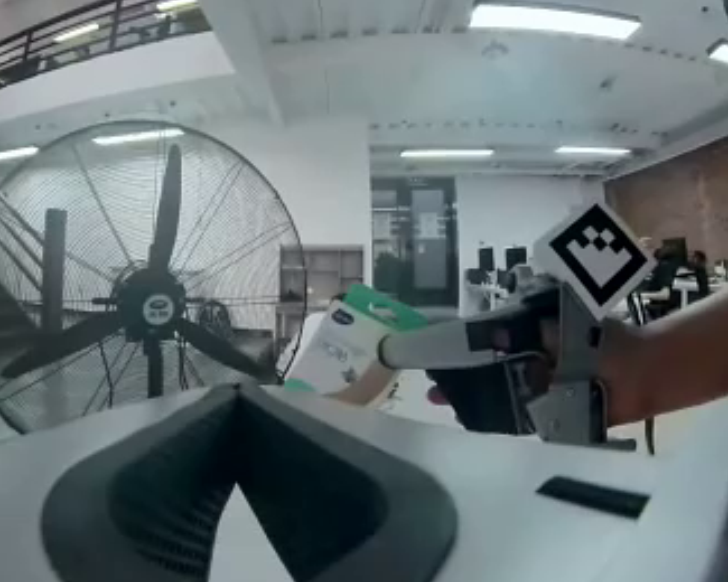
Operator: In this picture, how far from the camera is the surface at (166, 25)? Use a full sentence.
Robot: The surface at (166, 25) appears at a camera distance of 2119mm.
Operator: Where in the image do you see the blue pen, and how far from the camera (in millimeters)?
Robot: No blue pen in view, so I can't say.
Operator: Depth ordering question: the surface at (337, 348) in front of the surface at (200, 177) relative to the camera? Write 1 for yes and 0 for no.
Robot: 1
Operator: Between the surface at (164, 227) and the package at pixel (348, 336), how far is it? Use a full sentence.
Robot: Measured point to point, the package at pixel (348, 336) and the surface at (164, 227) are 518mm apart.
